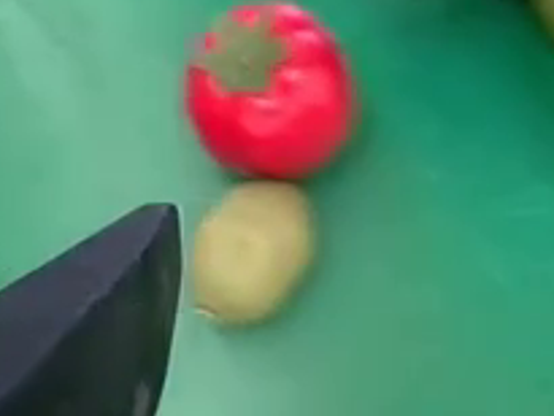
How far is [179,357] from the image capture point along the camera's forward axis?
37.1cm

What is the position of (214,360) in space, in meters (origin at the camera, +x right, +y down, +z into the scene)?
(-0.024, 0.061, 0.370)

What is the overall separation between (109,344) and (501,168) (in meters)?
0.316

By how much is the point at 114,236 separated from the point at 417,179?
295 mm

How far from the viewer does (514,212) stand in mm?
372

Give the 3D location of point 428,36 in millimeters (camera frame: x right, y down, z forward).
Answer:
(72, -81, 404)

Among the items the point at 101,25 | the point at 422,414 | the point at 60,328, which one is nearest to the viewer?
the point at 60,328

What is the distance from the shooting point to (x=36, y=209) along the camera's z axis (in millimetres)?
401

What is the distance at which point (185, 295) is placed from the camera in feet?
1.241

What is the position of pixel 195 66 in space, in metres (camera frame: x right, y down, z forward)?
(-0.032, -0.057, 0.348)

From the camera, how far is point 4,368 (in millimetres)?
70

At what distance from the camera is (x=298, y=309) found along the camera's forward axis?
371 millimetres

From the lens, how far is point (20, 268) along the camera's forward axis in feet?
1.289

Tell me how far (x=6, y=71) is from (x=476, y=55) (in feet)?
0.732

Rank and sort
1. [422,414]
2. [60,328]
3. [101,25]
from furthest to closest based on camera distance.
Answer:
[101,25]
[422,414]
[60,328]

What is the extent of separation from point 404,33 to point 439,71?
0.026 m

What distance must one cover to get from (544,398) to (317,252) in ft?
0.357

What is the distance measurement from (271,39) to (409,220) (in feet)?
0.328

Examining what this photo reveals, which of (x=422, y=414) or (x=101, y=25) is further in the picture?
(x=101, y=25)

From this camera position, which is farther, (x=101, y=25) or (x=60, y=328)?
(x=101, y=25)

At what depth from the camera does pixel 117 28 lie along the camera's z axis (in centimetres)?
42.6

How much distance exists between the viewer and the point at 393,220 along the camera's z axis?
1.240ft
